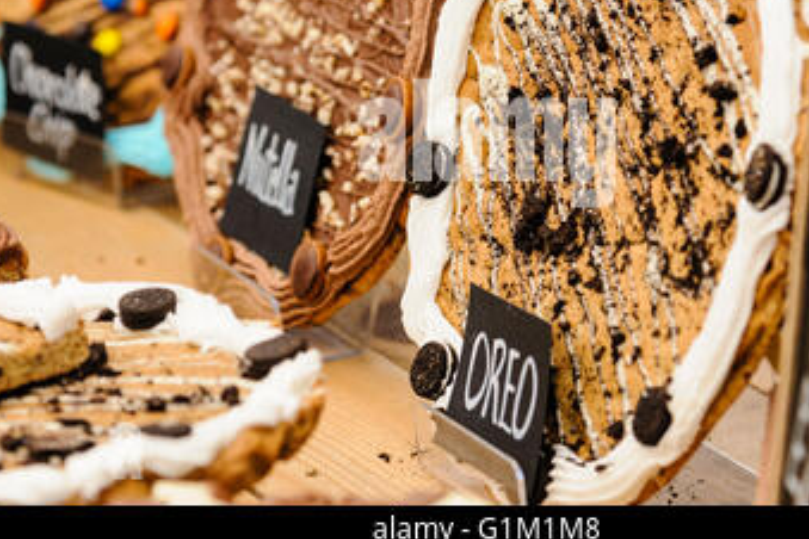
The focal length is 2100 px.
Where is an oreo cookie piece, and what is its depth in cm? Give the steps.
Position in the image: (273, 354)
Endpoints: (242, 370), (306, 335)
Span in pixels = √((306 − 242)² + (370 − 335)²) = 73 px
Physical span ≈ 3.0 cm
Depth = focal length × physical span / span in pixels = 2100 × 3.0 / 73 = 86.3 cm
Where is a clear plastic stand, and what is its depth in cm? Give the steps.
Position in the image: (263, 304)
Endpoints: (192, 256), (356, 354)
Span in pixels = √((356 − 192)² + (354 − 256)²) = 191 px
Physical span ≈ 10.2 cm
Depth = focal length × physical span / span in pixels = 2100 × 10.2 / 191 = 112.1 cm
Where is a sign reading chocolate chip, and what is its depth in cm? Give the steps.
Position in the image: (53, 98)
Endpoints: (22, 25), (87, 177)
Span in pixels = √((87 − 22)² + (177 − 25)²) = 165 px
Physical span ≈ 10.2 cm
Depth = focal length × physical span / span in pixels = 2100 × 10.2 / 165 = 129.8 cm
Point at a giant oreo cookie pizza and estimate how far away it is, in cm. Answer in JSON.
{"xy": [652, 129], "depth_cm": 87.5}
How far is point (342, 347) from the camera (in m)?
1.120
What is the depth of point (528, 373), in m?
0.893
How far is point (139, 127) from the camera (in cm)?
125.5
